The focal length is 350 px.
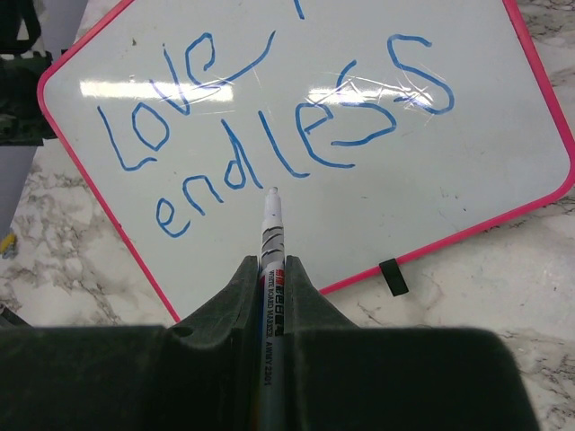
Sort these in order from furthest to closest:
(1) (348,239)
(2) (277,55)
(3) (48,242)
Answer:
(3) (48,242) → (1) (348,239) → (2) (277,55)

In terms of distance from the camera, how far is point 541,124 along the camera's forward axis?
0.724 feet

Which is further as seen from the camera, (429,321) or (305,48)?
(429,321)

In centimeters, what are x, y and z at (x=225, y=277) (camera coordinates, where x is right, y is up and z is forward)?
(-5.6, -5.2, 31.1)

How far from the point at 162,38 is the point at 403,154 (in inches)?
7.95

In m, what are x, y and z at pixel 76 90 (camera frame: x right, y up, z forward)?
(-0.181, 0.108, 0.297)

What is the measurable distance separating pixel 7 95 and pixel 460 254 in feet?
1.423

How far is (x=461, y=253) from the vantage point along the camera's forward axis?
280 mm

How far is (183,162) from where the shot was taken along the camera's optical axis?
288 mm

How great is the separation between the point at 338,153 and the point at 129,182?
0.599 ft

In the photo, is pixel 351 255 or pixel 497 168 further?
pixel 351 255

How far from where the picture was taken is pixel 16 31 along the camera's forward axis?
31.4 cm

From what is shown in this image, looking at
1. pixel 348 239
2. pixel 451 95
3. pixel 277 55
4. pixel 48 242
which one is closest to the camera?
pixel 451 95

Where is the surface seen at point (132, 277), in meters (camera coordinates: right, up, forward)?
(-0.200, -0.077, 0.445)

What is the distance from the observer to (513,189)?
0.784ft

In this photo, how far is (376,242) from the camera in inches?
10.77

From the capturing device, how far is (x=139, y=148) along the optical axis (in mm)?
297

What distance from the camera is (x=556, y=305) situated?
246 millimetres

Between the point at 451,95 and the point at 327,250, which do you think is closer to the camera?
the point at 451,95

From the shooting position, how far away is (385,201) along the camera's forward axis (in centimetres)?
26.1

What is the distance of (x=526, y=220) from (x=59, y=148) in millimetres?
659

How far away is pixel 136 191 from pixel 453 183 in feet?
0.842

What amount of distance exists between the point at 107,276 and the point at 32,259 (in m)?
0.189
